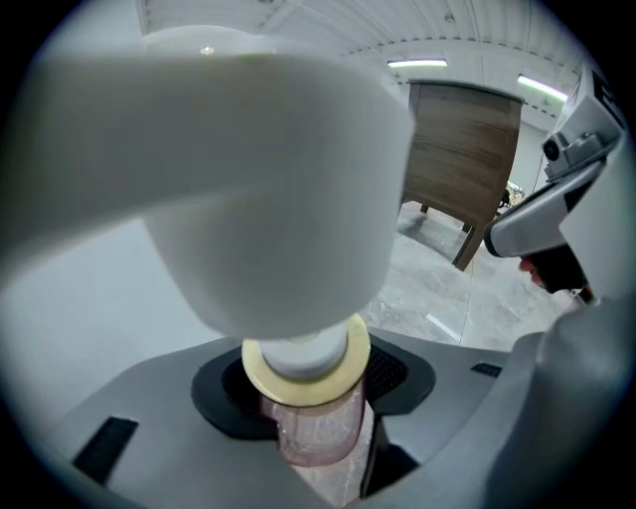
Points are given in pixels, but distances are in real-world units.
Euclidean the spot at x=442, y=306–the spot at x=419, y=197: 467 mm
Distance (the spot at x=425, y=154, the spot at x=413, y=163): 64 mm
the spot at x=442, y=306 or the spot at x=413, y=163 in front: the spot at x=442, y=306
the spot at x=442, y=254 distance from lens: 608 mm
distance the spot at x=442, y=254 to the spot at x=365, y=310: 567 mm
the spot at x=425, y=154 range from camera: 470 mm
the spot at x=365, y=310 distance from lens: 368 mm
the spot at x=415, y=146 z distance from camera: 483 mm
